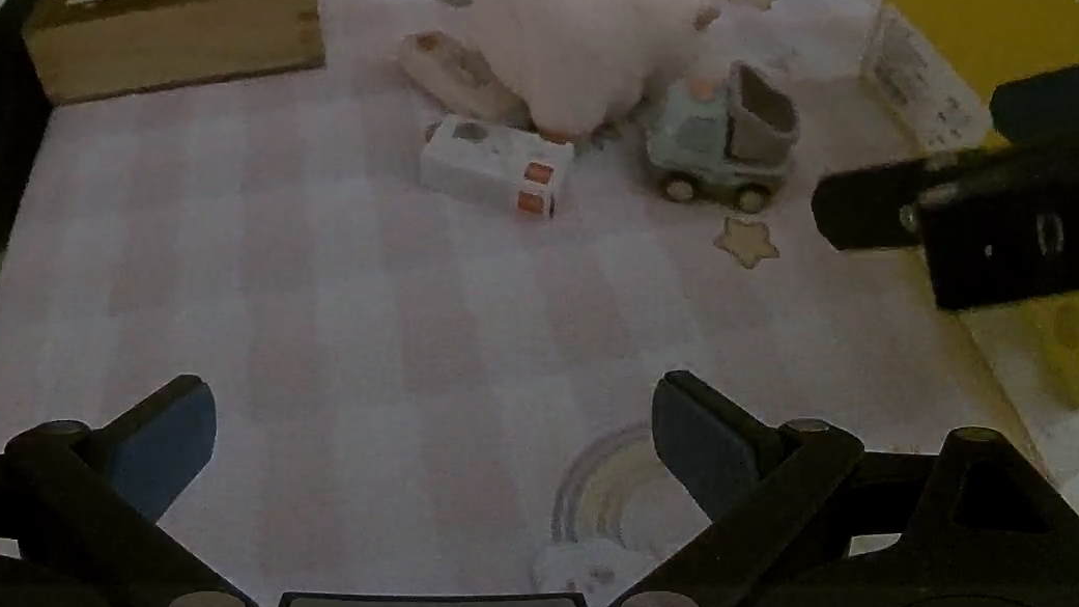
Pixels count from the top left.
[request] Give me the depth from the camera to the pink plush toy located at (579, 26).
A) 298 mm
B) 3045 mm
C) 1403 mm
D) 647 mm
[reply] A
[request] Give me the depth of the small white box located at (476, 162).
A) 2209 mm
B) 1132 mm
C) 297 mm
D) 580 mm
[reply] C
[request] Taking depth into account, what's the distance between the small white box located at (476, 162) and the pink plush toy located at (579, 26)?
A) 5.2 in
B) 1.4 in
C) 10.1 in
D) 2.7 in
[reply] D
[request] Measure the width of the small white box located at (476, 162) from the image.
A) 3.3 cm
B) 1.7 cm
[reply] A
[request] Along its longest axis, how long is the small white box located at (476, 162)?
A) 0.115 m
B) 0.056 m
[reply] B
